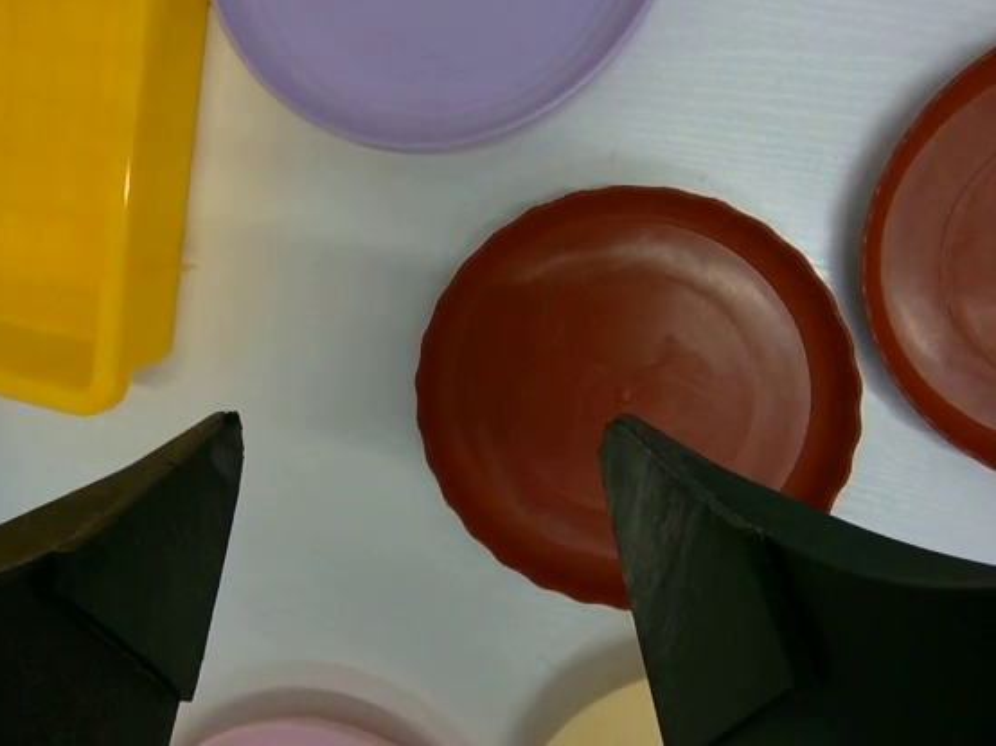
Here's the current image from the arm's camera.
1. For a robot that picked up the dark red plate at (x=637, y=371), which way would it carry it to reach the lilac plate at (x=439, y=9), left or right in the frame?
left
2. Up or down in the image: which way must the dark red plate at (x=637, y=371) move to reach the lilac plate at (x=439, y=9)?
up
